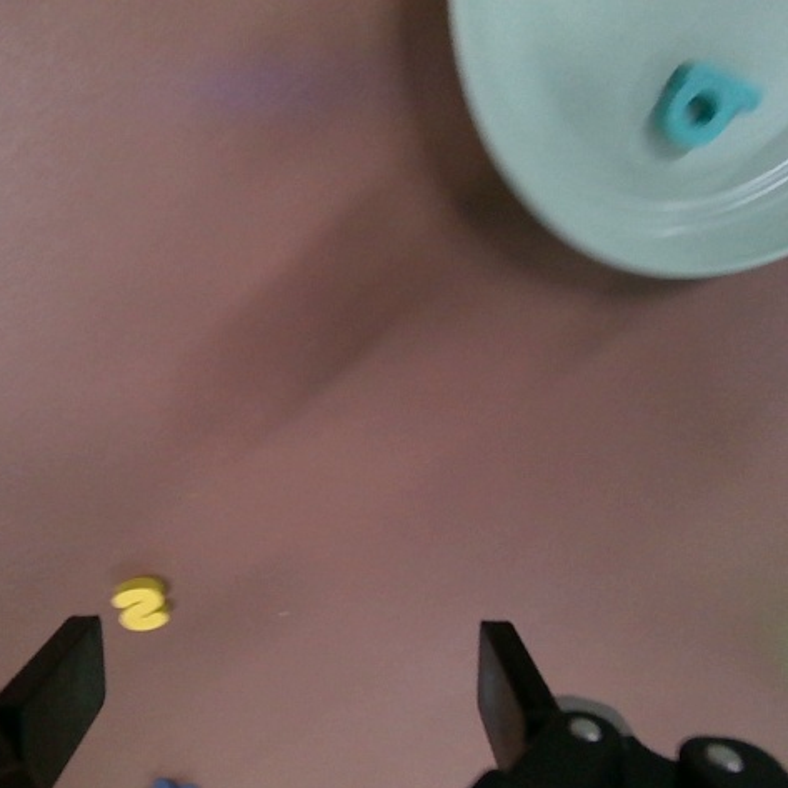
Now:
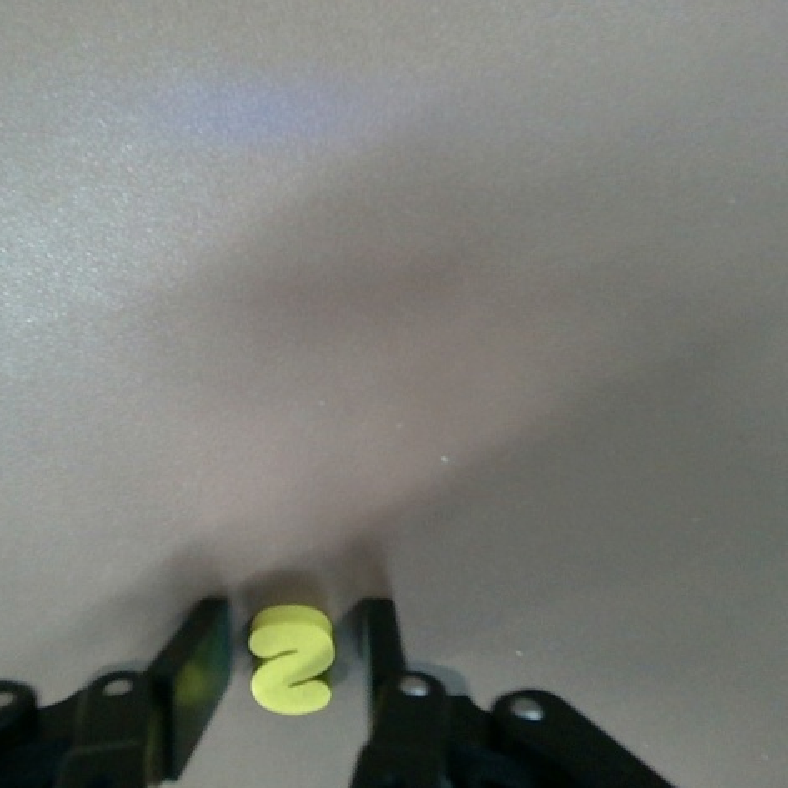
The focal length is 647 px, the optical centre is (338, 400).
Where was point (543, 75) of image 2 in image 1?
[188, 303]
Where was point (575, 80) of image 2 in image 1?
[207, 302]
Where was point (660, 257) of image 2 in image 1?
[283, 377]
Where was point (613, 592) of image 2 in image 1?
[310, 539]
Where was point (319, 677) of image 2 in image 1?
[157, 610]
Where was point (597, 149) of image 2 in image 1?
[230, 333]
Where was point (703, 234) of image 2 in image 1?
[304, 361]
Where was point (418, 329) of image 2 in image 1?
[160, 438]
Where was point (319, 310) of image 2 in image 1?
[102, 441]
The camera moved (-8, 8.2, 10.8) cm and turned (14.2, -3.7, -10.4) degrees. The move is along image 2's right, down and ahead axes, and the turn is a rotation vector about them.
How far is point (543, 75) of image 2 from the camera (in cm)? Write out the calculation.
Match in image 1: (188, 303)
Lens distortion: small
Without the rotation = (188, 303) rotated by (-14.2, 3.7, 10.4) degrees = (238, 442)
Shift in y = 442 - 75 = 367 px
Pixels from centre = 442 - 400 = 42 px
Depth = (focal length * move down - pixels from centre * move ahead) / shift = (647 * 8.2 - 42 * 10.8) / 367 = (5305.4 - 453.6) / 367 = 4851.8 / 367 = 13.2 cm
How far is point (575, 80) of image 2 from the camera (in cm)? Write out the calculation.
Match in image 1: (207, 302)
Lens distortion: small
Without the rotation = (207, 302) rotated by (-14.2, 3.7, 10.4) degrees = (256, 445)
Shift in y = 445 - 80 = 365 px
Pixels from centre = 445 - 400 = 45 px
Depth = (focal length * move down - pixels from centre * move ahead) / shift = (647 * 8.2 - 45 * 10.8) / 365 = (5305.4 - 486) / 365 = 4819.4 / 365 = 13.2 cm
